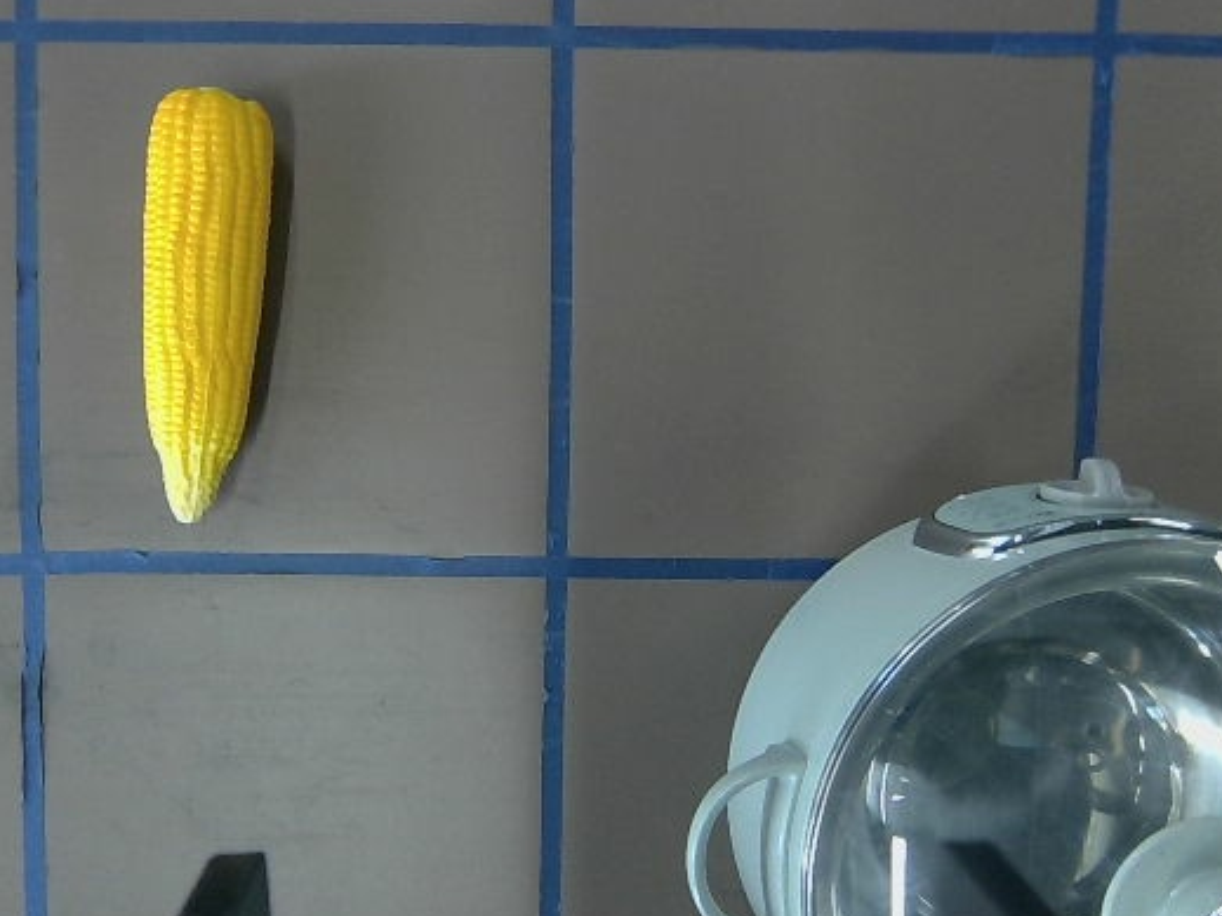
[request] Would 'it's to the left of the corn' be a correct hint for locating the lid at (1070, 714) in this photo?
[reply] No.
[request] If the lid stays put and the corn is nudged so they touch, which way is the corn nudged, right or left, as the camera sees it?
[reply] Right.
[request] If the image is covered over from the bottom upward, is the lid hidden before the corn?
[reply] Yes.
